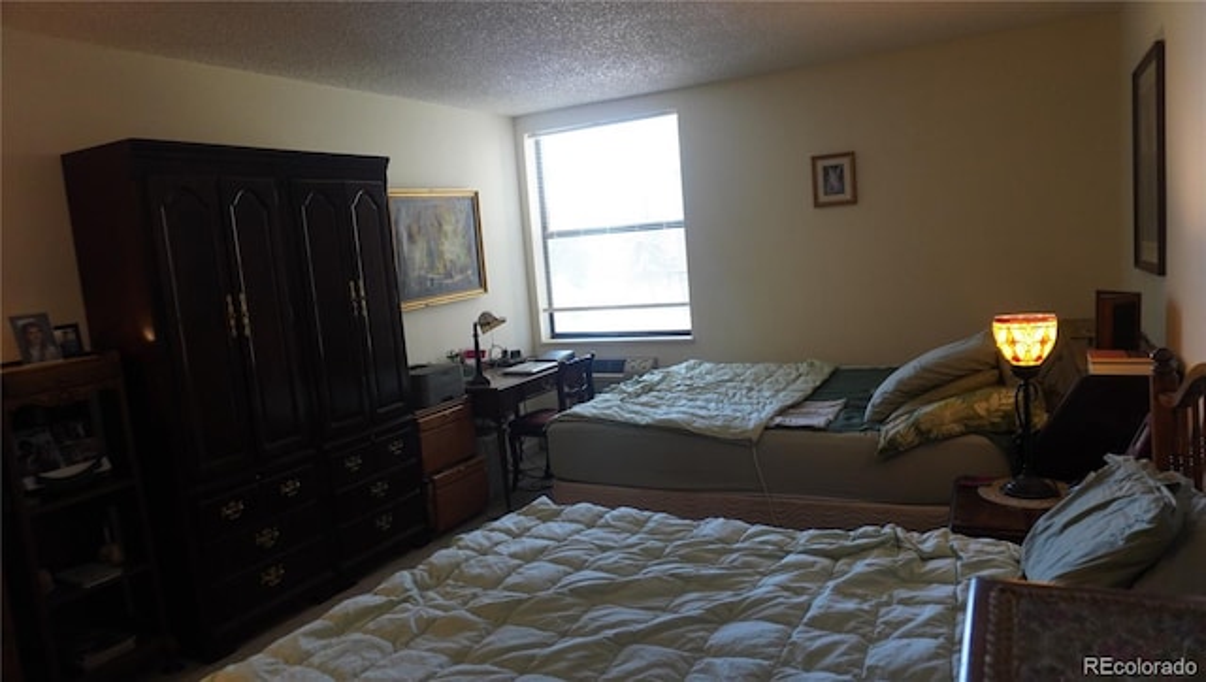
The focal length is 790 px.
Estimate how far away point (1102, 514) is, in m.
1.622
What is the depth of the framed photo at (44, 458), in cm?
280.9
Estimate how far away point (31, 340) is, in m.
2.836
